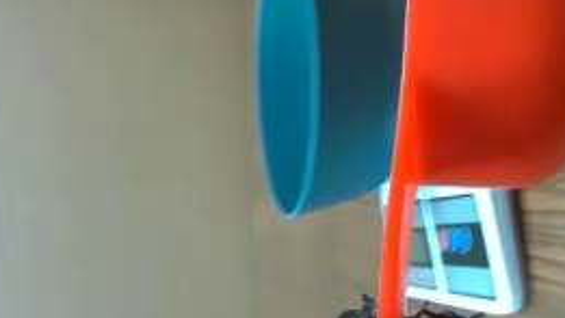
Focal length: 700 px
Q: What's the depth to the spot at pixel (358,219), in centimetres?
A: 61.8 centimetres
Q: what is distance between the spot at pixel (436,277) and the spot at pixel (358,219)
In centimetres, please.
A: 20.1 centimetres
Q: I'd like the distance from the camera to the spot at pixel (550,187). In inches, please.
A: 12.6 inches
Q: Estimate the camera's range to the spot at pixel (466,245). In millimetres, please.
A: 373 millimetres
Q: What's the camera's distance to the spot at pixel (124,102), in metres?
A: 1.133 metres
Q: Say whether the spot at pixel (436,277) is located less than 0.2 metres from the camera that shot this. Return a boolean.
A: False
